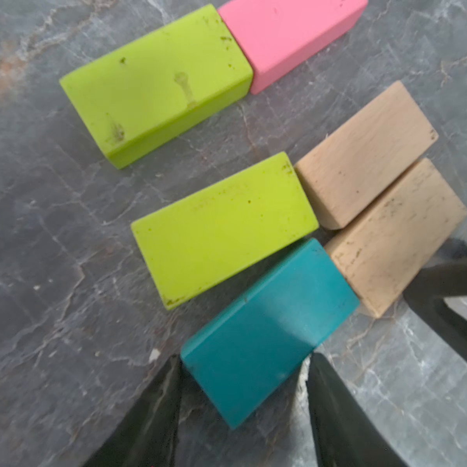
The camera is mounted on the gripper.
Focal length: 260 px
How long is it, the green block at pixel (174, 76) (centimetres)?
It comes to about 6.0 cm.
Quick check: the teal block at pixel (249, 349) wider than 2 cm? Yes or no?
Yes.
How long would the teal block at pixel (249, 349) be if I held it up to a ruler (centimetres)?
Around 5.9 cm long.
Please tell me the depth of the teal block at pixel (249, 349) as seen from the camera. Answer in centimetres.
8.6 cm or so.
depth from camera for the pink block at pixel (283, 31)
Answer in centimetres.
Roughly 10.1 cm.
I'd like the distance from the camera to the green block at pixel (174, 76). Answer in centimetres.
Estimated at 9.2 cm.
